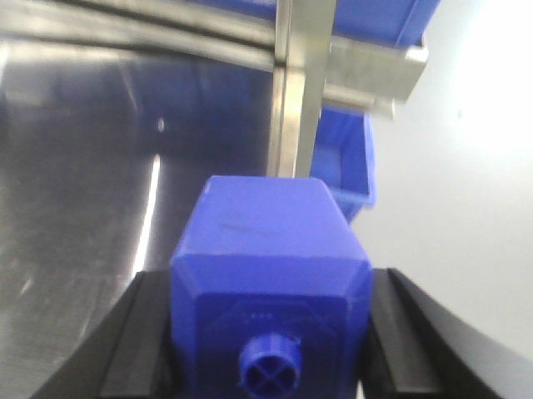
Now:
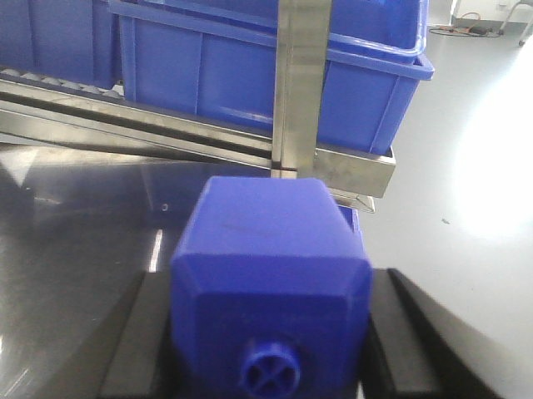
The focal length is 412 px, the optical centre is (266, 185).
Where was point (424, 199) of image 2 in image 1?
[439, 90]
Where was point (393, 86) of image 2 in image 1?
out of view
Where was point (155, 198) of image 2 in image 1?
[130, 108]
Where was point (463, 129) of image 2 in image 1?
[491, 6]
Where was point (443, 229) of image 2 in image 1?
[457, 123]
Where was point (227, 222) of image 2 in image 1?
moved
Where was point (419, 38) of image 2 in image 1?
out of view
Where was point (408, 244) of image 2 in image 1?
[418, 140]
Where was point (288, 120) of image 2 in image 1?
[296, 3]
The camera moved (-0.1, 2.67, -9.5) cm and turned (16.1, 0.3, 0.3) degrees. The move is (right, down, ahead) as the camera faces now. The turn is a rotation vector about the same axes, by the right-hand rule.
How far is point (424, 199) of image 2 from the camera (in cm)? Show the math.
In image 1: (439, 90)
Lens distortion: small
Corrected for the turn = (439, 90) rotated by (-16.1, -0.3, -0.3) degrees = (432, 207)
Parallax in x = 432 - 424 = 8 px, too small to triangulate
Depth by eye ≈ 178.8 cm
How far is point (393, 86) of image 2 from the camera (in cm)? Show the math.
In image 1: out of view, so can't triangulate
Depth by eye ≈ 60.1 cm
